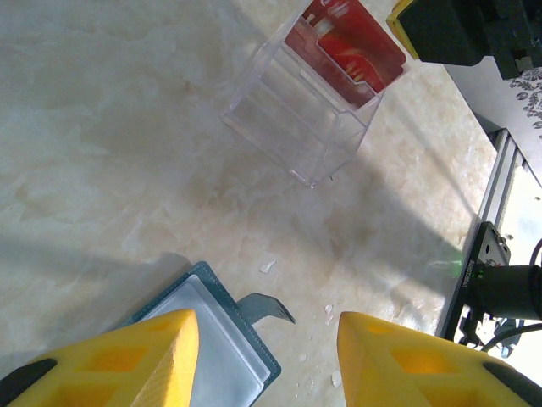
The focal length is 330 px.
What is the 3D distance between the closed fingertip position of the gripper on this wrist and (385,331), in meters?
0.032

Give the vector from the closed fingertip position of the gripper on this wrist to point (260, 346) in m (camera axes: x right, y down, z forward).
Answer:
(-0.004, 0.068, 0.148)

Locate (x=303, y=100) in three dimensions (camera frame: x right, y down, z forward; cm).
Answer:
(3.7, -10.3, 32.4)

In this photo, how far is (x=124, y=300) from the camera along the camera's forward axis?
206mm

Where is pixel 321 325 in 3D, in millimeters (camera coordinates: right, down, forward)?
(48, 101, 284)

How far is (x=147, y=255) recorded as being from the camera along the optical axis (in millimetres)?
218

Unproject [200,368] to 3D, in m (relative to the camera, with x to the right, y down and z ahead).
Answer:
(-0.043, 0.106, 0.216)

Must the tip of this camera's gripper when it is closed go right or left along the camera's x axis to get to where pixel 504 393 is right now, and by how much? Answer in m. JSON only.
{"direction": "right", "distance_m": 0.040}

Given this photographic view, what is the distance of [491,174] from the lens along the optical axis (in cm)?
51.9

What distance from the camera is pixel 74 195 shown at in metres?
0.202

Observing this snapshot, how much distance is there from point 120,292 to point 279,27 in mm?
278

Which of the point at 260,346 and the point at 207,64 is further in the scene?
the point at 207,64

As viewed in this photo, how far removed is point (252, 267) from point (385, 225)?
17.0cm

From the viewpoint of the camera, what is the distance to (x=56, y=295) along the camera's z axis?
188 millimetres

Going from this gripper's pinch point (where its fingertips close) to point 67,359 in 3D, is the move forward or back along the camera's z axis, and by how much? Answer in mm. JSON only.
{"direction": "back", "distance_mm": 29}

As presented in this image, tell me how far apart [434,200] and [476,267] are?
103mm

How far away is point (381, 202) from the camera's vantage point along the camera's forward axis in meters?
0.358

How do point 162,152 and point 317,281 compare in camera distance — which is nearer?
point 162,152

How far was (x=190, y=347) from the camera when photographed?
0.290 ft

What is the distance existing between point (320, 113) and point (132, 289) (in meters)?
0.236

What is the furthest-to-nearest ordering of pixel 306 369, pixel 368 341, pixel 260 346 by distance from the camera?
1. pixel 306 369
2. pixel 260 346
3. pixel 368 341

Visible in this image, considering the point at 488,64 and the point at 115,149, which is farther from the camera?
the point at 488,64

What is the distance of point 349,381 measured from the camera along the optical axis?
0.276 feet

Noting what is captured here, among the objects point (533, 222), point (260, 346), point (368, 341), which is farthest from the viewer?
point (533, 222)

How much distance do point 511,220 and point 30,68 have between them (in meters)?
0.631

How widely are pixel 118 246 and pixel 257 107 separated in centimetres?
16.3

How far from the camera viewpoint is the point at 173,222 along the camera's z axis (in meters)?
0.232
